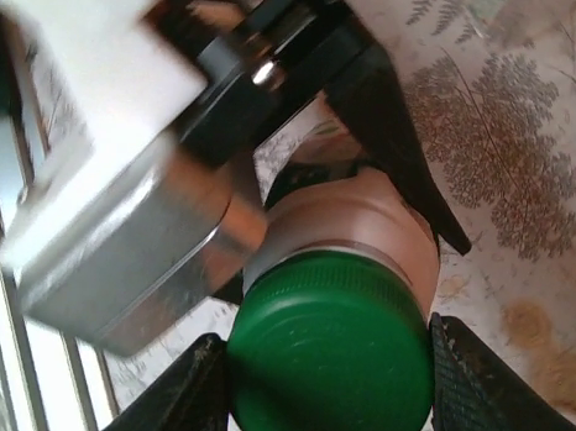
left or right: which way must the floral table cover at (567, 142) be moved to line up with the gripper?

Left.

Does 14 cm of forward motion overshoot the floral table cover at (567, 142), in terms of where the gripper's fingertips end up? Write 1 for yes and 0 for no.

0

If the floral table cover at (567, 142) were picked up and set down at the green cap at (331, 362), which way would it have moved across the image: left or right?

Left.

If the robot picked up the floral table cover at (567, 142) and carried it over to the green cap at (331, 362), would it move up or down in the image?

Down.

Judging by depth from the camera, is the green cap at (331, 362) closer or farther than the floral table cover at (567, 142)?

Closer.

